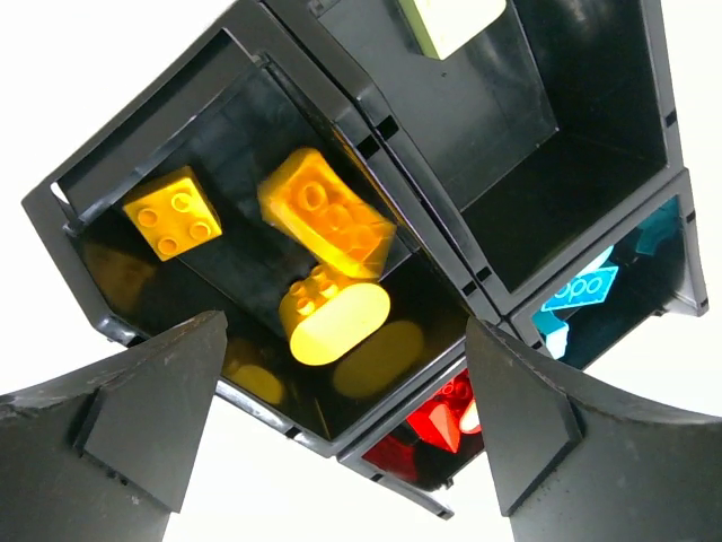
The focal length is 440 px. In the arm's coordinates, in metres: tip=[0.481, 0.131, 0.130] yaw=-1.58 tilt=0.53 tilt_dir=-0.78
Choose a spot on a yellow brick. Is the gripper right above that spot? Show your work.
Yellow brick: pixel (169, 209)
Where the gripper would land: (287, 233)
Error right in the image: about -0.050 m
Error up in the image: about 0.014 m
Image right, in the arm's axes = (cos(yaw), sin(yaw)) = (cos(-1.58), sin(-1.58)) = (-0.009, -1.000)
Image up, in the arm's axes = (-sin(yaw), cos(yaw)) = (1.000, -0.009)
Move = error right * image right + error up * image up = -0.050 * (-0.009, -1.000) + 0.014 * (1.000, -0.009) = (0.014, 0.050) m
Goal = tip + move = (0.481, 0.131) + (0.014, 0.050) = (0.495, 0.181) m
Length of the move = sqrt(0.014^2 + 0.050^2) = 0.052 m
Lined up (within 0.02 m)? 0.052 >= 0.02, so no
